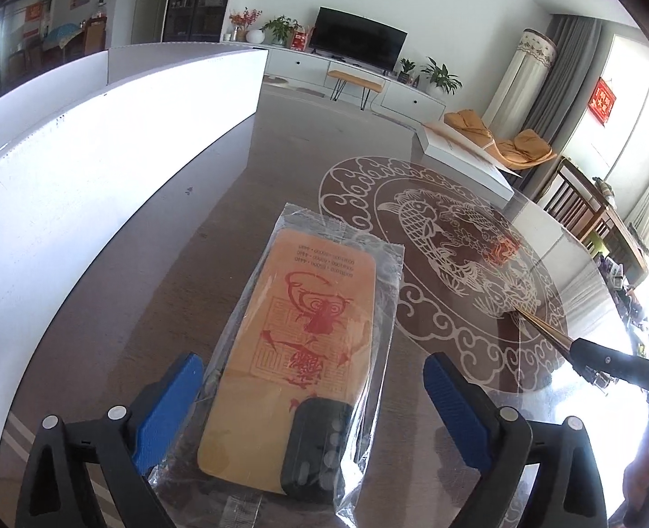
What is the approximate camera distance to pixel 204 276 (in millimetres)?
159

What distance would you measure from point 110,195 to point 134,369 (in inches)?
4.21

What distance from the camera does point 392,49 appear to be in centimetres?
212.0

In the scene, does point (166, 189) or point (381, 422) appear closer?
point (381, 422)

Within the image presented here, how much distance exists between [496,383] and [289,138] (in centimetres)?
33.9

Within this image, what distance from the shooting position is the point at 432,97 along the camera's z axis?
2313 millimetres

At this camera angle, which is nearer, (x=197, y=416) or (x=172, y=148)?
(x=197, y=416)

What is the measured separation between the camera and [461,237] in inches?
11.27

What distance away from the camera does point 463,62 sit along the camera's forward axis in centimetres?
204.4

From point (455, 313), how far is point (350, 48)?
2.999 meters

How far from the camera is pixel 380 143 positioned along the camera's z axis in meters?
0.403

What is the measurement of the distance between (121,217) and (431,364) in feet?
0.679

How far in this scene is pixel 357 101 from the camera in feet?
7.934

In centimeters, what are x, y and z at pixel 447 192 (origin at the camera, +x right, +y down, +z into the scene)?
(17.7, -10.3, 36.0)

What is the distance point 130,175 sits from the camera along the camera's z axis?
0.478 ft

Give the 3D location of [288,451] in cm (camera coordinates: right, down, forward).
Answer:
(-1.4, 7.9, 9.7)

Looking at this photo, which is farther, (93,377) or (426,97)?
(426,97)
